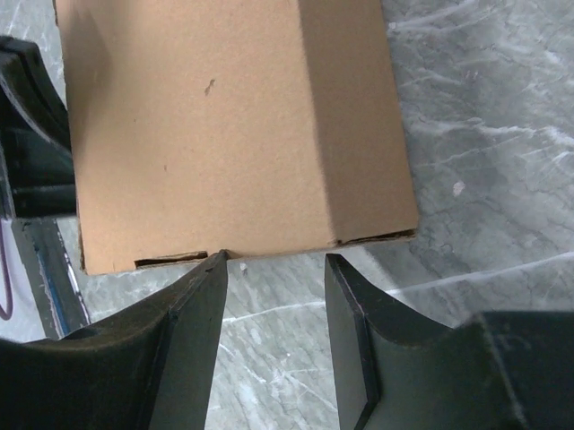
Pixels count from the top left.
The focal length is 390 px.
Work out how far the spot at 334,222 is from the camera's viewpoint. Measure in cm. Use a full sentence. The distance between the camera and the spot at 334,222 comes out to 12.3 cm.
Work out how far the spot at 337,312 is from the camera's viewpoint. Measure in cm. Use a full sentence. The distance between the camera and the spot at 337,312 comes out to 10.5 cm.
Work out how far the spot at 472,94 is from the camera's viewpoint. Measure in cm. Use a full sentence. The distance between the camera and the spot at 472,94 comes out to 14.4 cm.
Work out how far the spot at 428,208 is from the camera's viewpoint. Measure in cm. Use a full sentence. The distance between the camera and the spot at 428,208 comes out to 15.8 cm.
